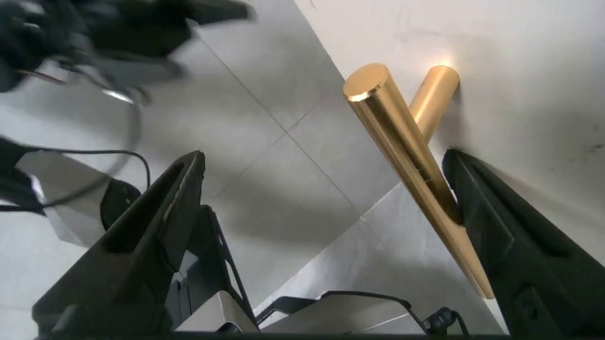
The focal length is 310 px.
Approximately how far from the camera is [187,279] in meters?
0.633

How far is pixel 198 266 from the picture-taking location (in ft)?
2.111
